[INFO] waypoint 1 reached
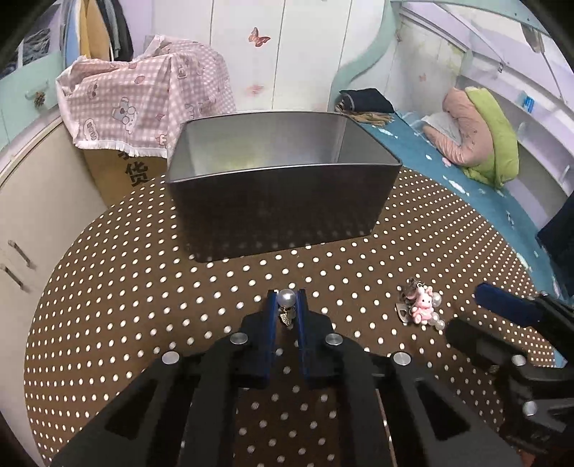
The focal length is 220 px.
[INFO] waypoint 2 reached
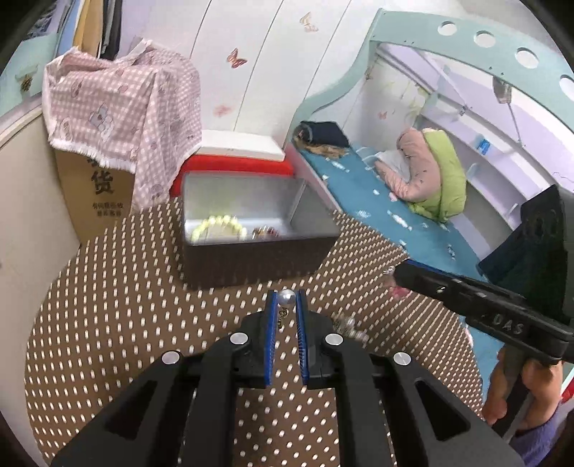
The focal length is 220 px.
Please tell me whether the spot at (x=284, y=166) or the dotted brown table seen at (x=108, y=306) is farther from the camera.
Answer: the spot at (x=284, y=166)
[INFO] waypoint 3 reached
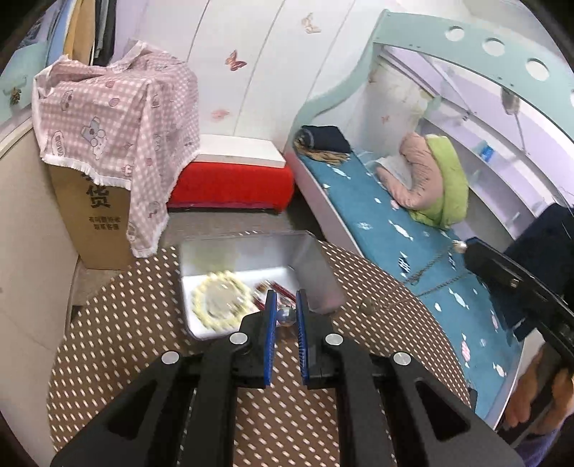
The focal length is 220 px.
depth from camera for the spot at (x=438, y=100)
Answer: 54.3 inches
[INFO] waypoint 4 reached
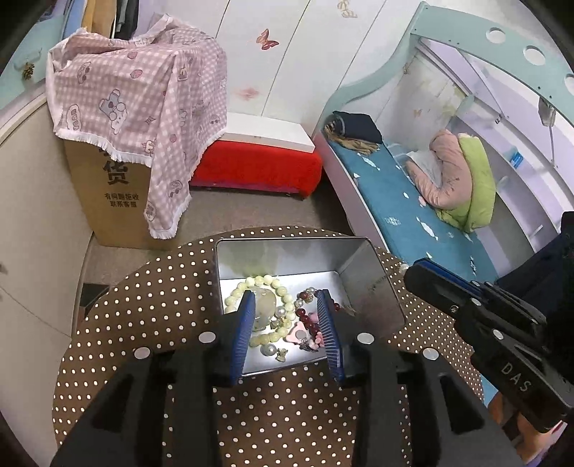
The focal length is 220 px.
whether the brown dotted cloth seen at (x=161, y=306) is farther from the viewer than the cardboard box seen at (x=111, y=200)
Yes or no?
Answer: no
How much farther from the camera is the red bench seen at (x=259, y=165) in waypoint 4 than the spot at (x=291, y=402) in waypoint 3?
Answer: 38.4 inches
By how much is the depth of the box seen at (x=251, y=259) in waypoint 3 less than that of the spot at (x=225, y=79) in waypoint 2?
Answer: 31.7 inches
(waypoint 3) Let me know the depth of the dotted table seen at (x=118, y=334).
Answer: 6.3 inches
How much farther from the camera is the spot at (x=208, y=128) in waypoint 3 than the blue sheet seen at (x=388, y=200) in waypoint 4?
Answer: 8.4 inches
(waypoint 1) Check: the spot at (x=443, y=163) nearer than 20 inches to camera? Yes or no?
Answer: no
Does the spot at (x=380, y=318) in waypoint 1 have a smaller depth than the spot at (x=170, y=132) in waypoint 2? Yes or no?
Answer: yes
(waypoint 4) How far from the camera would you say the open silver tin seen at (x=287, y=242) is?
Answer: 7.0 inches
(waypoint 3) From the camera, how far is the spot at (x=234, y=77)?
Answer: 40.5 inches
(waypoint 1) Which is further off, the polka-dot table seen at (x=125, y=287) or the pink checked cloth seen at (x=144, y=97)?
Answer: the pink checked cloth
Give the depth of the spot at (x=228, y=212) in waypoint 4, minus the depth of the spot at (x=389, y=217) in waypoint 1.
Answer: 39.7 inches
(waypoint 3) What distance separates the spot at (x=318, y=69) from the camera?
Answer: 43.6 inches
